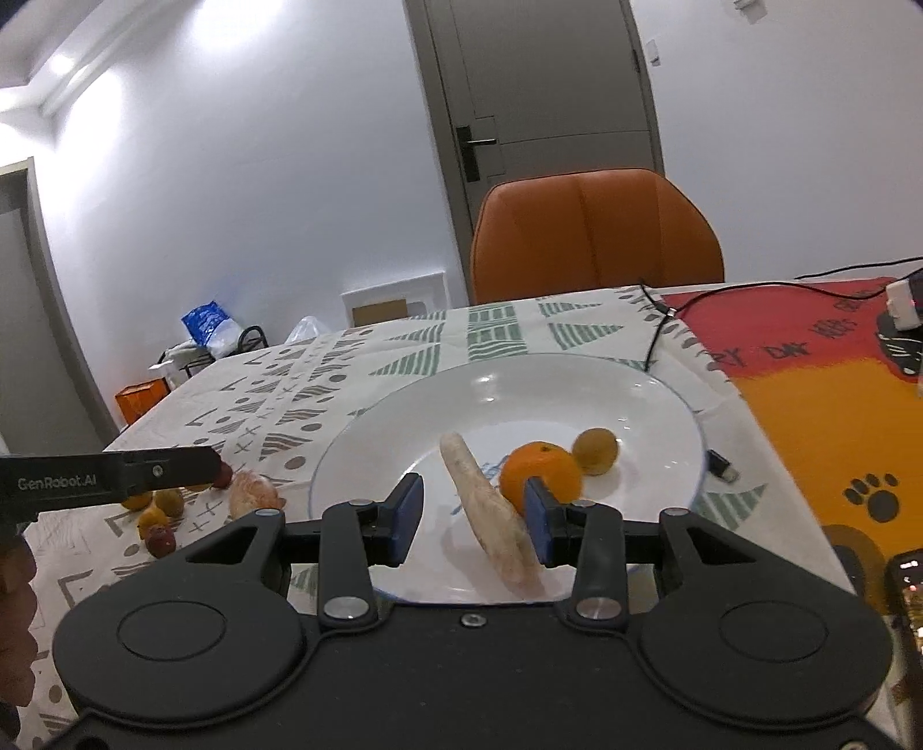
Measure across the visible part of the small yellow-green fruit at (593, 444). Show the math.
Actual span ≈ 2.6 cm
Edge pixels: (584, 430), (609, 470)
Span in pixels = √((609 - 584)² + (470 - 430)²) = 47 px
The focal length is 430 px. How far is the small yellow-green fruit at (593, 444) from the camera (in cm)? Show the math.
Depth = focal length × actual span / span in pixels = 430 × 2.6 / 47 = 23.8 cm
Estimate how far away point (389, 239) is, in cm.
166.9
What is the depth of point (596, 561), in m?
0.070
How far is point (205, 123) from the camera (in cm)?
141.3
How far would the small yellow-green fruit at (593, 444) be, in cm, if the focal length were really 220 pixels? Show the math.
Depth = focal length × actual span / span in pixels = 220 × 2.6 / 47 = 12.2 cm
